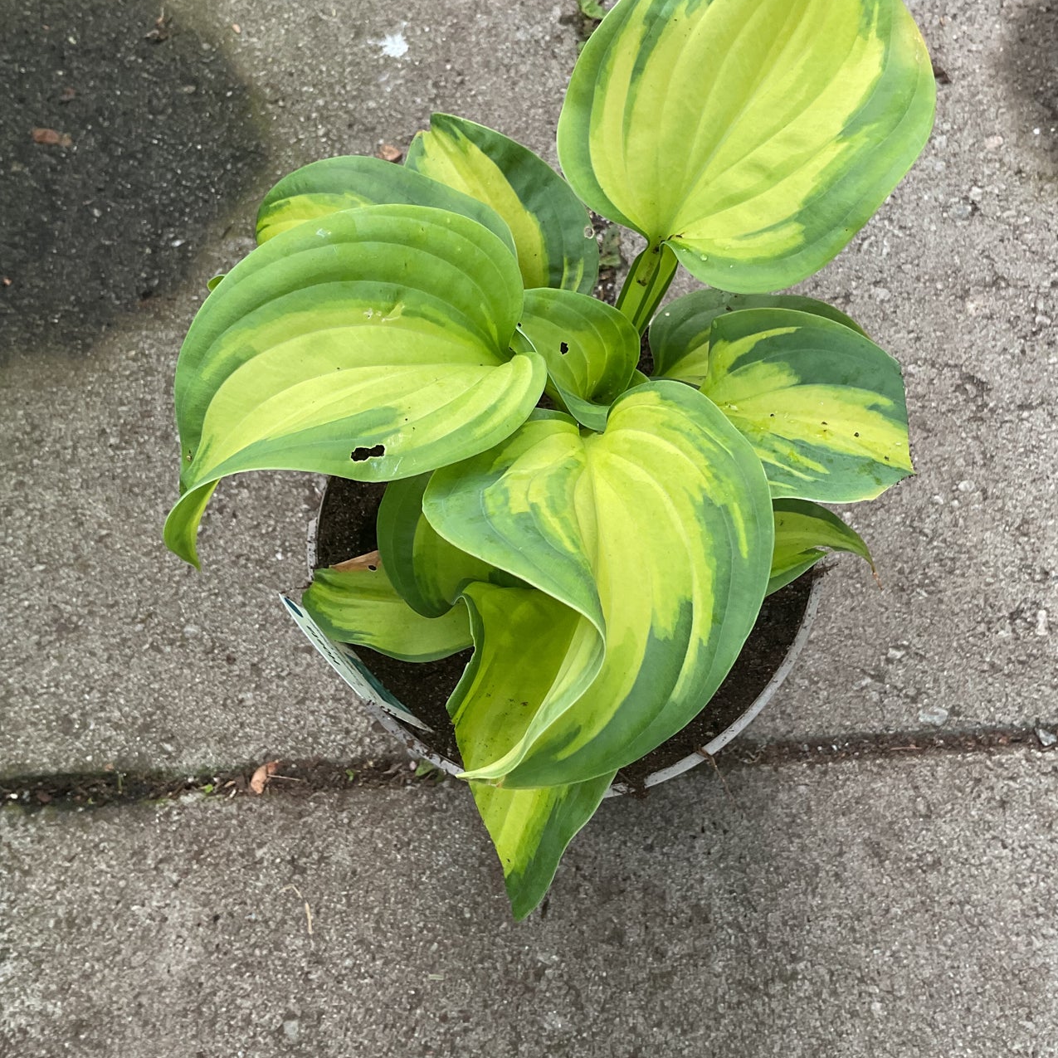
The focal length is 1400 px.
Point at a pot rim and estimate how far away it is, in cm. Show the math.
Position in the image: (653, 778)
Edge pixels: (365, 702), (767, 702)
Span in the image = 767 − 365 = 402 px
Physical span ≈ 17.9 cm
Depth = focal length × physical span ÷ span in the image = 1400 × 17.9 ÷ 402 = 62.3 cm
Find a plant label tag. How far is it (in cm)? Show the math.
Position in the image: (350, 666)
Edge pixels: (280, 599), (427, 732)
Span in the image = √((427 − 280)² + (732 − 599)²) = 198 px
Physical span ≈ 8.2 cm
Depth = focal length × physical span ÷ span in the image = 1400 × 8.2 ÷ 198 = 58.0 cm
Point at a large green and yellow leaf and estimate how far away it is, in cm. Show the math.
Position in the image: (619, 571)
Edge pixels: (587, 778), (641, 385)
Span in the image = √((641 − 587)² + (778 − 385)²) = 397 px
Physical span ≈ 13.4 cm
Depth = focal length × physical span ÷ span in the image = 1400 × 13.4 ÷ 397 = 47.3 cm
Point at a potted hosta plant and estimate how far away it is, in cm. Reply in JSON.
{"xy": [558, 383], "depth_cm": 54.4}
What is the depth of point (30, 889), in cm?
73.9
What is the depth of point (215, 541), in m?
0.789
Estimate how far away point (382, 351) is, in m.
0.486
